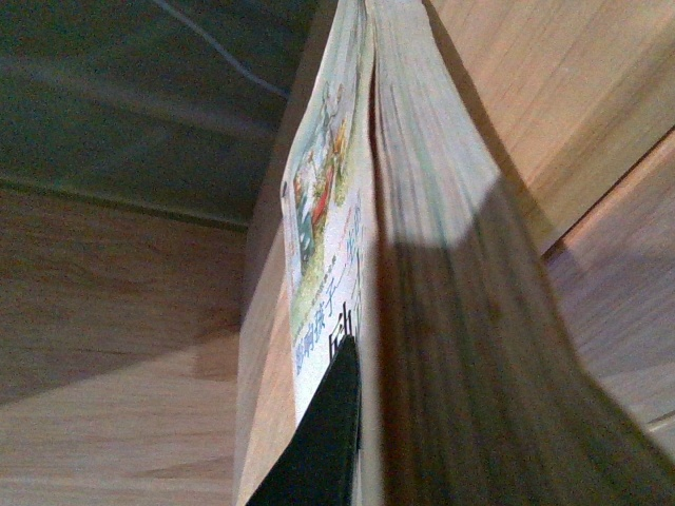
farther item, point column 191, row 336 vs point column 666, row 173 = point column 191, row 336
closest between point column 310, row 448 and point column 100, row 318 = point column 310, row 448
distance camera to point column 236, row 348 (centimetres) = 37
